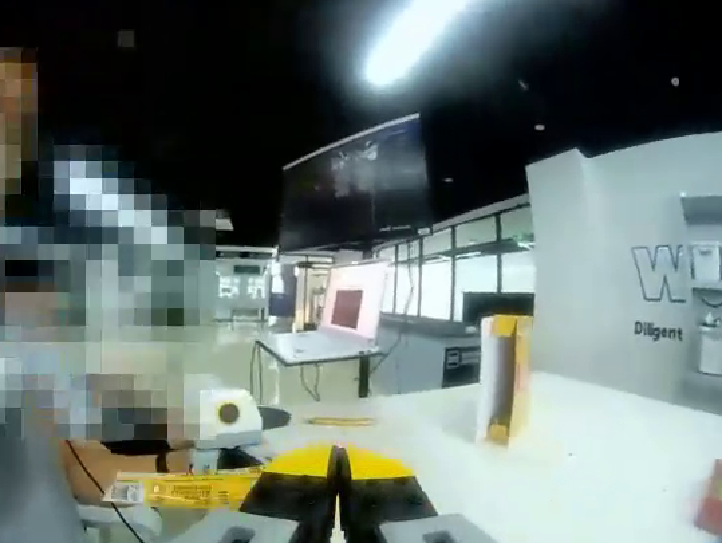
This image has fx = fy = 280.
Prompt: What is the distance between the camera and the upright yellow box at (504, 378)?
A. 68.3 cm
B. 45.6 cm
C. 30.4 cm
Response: B.

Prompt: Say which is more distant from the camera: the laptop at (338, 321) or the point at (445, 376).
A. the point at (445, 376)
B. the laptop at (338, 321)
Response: A.

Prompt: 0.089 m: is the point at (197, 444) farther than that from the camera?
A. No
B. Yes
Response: B.

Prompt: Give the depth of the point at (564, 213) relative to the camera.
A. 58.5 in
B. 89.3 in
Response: B.

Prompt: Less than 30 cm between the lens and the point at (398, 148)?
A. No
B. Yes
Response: A.

